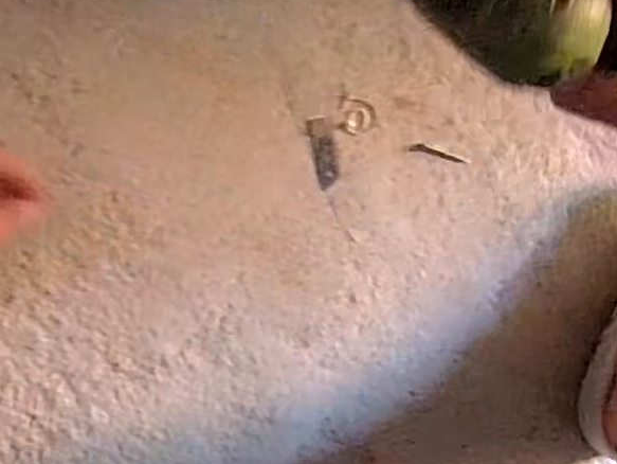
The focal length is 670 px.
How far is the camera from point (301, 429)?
1.752 feet

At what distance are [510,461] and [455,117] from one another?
0.29 meters

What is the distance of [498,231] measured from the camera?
542mm

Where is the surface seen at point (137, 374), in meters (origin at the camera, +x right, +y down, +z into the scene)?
(-0.132, 0.110, 0.517)

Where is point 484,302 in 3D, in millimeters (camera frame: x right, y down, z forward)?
(144, 58, 547)

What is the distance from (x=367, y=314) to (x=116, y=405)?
206mm

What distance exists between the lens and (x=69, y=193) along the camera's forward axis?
0.50m

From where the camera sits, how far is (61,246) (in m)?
0.50

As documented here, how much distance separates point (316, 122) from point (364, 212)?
0.08m

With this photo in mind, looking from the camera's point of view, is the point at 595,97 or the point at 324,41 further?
the point at 324,41

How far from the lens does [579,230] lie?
1.797 ft

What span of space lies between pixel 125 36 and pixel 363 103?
0.19m

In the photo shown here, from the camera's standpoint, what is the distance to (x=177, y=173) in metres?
0.51

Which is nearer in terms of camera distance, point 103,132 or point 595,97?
point 595,97

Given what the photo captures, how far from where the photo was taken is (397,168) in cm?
52.7

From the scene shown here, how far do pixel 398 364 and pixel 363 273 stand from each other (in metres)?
0.08

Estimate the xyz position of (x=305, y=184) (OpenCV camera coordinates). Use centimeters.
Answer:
(-0.2, -3.7, 52.1)

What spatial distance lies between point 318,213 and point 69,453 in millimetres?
266

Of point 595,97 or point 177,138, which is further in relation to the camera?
point 177,138

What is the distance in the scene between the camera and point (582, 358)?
0.55 m

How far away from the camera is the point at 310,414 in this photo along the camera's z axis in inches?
21.03
